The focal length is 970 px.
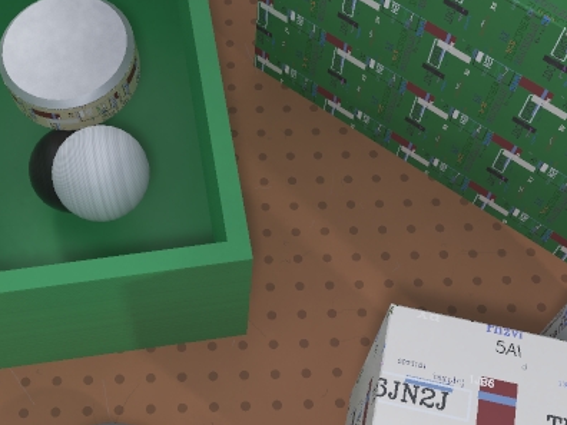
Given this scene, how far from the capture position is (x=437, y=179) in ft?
2.17

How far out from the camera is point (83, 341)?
1.865ft

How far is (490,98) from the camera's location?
55.9cm

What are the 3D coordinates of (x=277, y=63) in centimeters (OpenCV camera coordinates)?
(-0.5, -10.3, 67.3)

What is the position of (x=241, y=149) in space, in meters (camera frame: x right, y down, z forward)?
(-0.029, -0.043, 0.665)

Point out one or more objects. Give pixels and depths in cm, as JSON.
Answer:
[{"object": "ball", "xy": [100, 173], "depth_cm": 53.8}]

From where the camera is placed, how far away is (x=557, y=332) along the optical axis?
21.46 inches

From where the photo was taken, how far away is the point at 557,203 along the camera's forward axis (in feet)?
1.96

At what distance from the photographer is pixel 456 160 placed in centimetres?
62.9

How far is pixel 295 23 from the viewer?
621mm

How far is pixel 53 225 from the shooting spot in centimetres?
62.8
